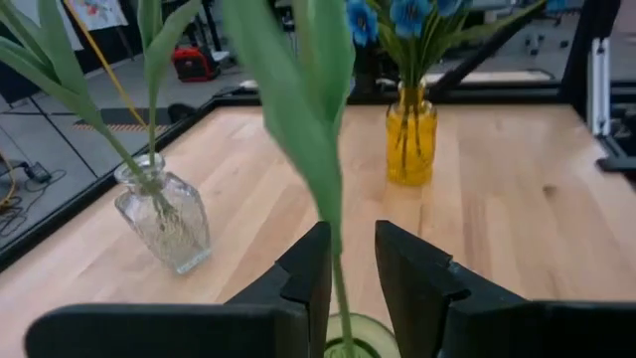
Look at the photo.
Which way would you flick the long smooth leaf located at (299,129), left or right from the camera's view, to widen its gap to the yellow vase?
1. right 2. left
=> 2. left
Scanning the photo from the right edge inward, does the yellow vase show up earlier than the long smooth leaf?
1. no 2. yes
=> 2. yes
